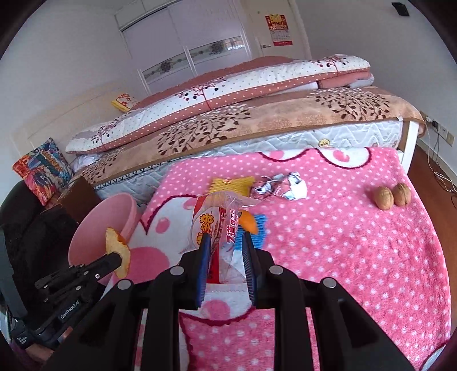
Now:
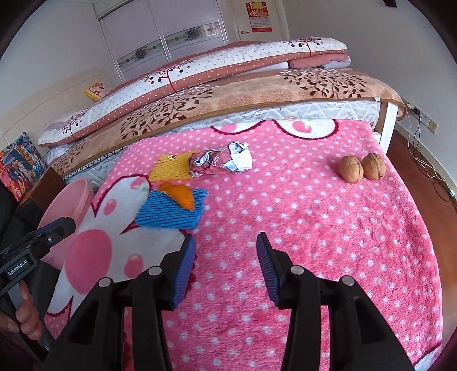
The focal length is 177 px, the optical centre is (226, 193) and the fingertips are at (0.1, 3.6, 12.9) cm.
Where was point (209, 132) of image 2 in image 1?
[258, 158]
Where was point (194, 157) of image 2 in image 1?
[255, 186]
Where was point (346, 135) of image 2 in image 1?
[378, 163]
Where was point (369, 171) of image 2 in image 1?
[398, 200]
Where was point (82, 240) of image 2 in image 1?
[135, 257]
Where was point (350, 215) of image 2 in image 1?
[382, 237]
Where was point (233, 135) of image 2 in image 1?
[281, 162]
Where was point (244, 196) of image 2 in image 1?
[299, 222]
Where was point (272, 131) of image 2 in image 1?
[316, 159]
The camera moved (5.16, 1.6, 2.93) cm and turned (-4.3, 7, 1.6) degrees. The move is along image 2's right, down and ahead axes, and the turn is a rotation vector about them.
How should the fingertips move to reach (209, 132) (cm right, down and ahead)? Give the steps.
Match in image 1: (258, 158)
Lens distortion: too large to triangulate
Depth ≈ 31.4 cm
Right of the camera ≈ -3.3 cm
Down from the camera ≈ -11.4 cm
Offset = (right, down, depth) - fingertips = (-3.3, -11.4, 31.4) - (0.1, 3.6, 12.9) = (-3.4, -15.0, 18.5) cm
Would the fingertips close on that exact spot? no
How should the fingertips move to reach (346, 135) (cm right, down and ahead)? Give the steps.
Match in image 1: (378, 163)
Lens distortion: too large to triangulate
Depth ≈ 23.8 cm
Right of the camera ≈ 20.4 cm
Down from the camera ≈ -10.0 cm
Offset = (right, down, depth) - fingertips = (20.4, -10.0, 23.8) - (0.1, 3.6, 12.9) = (20.3, -13.6, 10.9) cm
Would the fingertips close on that exact spot? no
